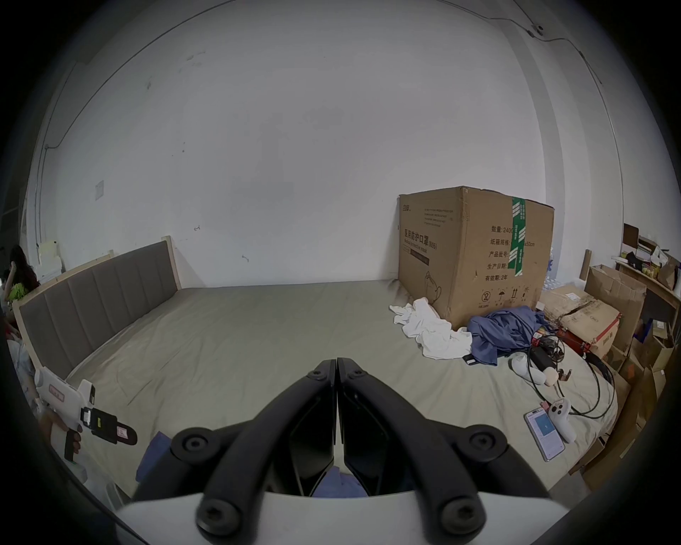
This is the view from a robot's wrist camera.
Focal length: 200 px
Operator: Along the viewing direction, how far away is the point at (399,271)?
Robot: 45.3 in
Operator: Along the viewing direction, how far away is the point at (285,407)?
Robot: 2.4 in
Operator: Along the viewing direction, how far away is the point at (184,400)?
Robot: 13.7 in
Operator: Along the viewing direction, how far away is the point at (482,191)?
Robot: 18.5 in
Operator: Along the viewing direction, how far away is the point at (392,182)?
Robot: 40.3 in
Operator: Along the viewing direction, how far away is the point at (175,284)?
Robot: 42.5 in
